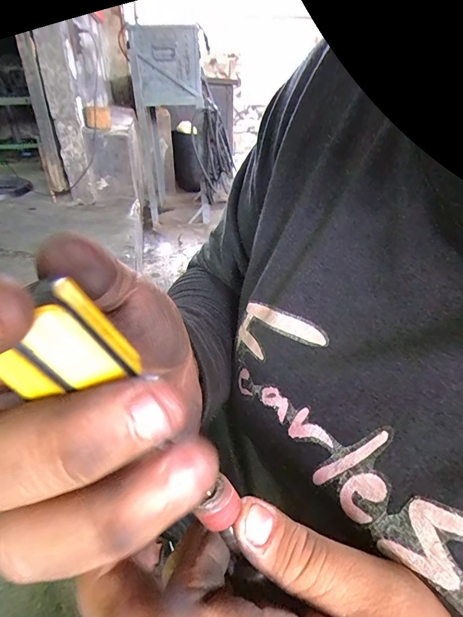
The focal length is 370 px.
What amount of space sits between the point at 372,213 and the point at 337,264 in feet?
0.092

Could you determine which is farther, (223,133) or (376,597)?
(223,133)

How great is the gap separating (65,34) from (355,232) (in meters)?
1.590

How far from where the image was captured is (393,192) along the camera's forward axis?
0.165m

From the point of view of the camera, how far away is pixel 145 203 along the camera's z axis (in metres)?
2.124

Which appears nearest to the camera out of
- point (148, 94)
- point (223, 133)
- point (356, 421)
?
point (356, 421)

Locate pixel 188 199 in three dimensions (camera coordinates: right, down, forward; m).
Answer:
(-0.266, -0.669, 2.249)

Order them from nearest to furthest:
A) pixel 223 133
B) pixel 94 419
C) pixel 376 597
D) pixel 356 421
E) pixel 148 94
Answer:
pixel 94 419, pixel 376 597, pixel 356 421, pixel 148 94, pixel 223 133

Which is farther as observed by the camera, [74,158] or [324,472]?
[74,158]

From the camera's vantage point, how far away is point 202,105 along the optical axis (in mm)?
1689

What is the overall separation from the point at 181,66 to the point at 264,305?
1.731 m

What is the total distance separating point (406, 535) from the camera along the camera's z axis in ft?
0.436

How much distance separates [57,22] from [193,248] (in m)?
0.947

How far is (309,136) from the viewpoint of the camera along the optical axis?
199mm

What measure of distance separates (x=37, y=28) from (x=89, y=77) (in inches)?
19.80

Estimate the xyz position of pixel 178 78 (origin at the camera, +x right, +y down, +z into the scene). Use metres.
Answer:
(-0.232, -1.005, 1.604)

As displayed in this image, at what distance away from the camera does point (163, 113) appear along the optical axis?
2099 mm

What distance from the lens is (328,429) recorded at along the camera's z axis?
0.171 meters

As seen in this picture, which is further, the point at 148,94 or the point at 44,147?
the point at 148,94

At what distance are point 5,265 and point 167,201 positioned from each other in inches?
54.27

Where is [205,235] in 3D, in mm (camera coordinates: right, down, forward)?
(-132, -376, 1878)

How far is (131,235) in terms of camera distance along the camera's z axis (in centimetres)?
131.0

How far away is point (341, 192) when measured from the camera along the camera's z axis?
0.182m
